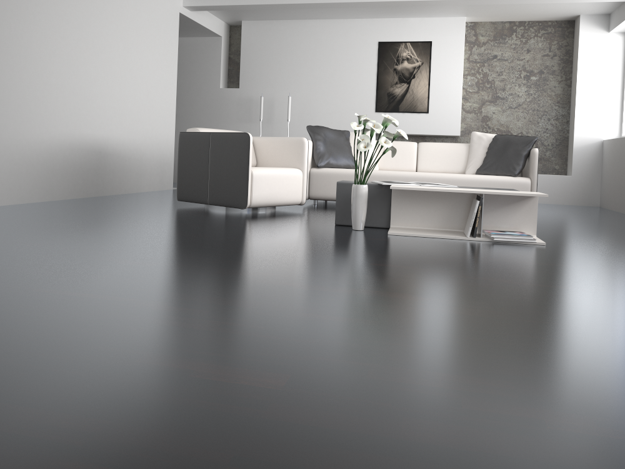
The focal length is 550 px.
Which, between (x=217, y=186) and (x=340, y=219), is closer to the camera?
(x=340, y=219)

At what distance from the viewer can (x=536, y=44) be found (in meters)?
7.36

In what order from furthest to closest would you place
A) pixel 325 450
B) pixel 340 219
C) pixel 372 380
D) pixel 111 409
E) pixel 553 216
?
pixel 553 216, pixel 340 219, pixel 372 380, pixel 111 409, pixel 325 450

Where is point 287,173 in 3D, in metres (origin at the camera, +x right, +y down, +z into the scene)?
(-0.22, -0.52, 4.68)

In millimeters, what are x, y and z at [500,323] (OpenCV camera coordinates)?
(574, 268, 1720)

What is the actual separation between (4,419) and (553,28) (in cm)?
800

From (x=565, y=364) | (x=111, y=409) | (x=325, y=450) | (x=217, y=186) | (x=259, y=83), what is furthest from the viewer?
(x=259, y=83)

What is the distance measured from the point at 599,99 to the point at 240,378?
23.9 ft

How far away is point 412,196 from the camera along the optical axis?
383 cm

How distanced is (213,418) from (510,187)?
184 inches

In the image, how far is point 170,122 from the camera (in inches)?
268

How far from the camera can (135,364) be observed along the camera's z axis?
4.18 feet

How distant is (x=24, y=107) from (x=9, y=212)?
3.33ft

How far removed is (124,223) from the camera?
3.60 meters

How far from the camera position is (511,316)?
5.91ft

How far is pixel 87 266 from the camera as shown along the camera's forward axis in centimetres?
227

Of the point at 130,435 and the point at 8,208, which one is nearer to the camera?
the point at 130,435

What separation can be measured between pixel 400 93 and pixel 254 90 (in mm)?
2180

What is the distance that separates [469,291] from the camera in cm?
212

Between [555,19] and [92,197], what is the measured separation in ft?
20.7

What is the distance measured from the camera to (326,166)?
556 cm

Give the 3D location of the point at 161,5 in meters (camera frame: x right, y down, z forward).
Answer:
(-1.80, -2.72, 6.30)

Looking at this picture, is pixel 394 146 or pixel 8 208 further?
pixel 394 146
